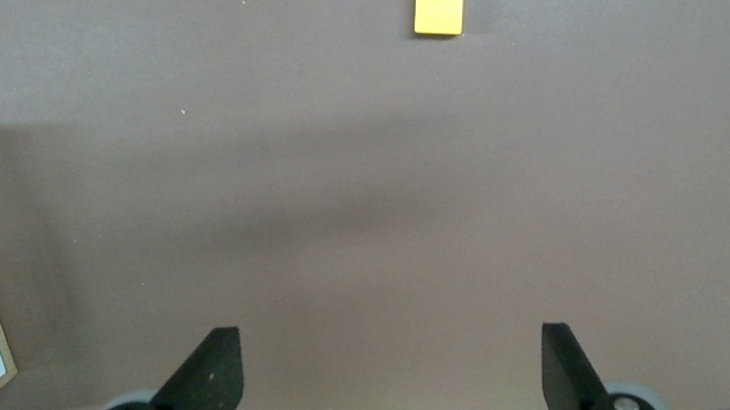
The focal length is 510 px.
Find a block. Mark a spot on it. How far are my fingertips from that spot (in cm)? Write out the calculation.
Where the fingertips would meet: at (392, 332), depth: about 16.4 cm
Block: at (440, 11), depth: about 54.3 cm
Ahead = object depth - fingertip depth = 54.3 - 16.4 = 37.9 cm
Right of the fingertips: about 2.6 cm
Down from the fingertips: about -20.4 cm
Distance = sqrt(ahead^2 + right^2 + down^2) = sqrt(37.9^2 + 2.6^2 + (-20.4)^2) = 43.1 cm
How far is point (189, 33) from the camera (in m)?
0.598
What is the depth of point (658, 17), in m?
0.583
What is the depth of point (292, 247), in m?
0.651
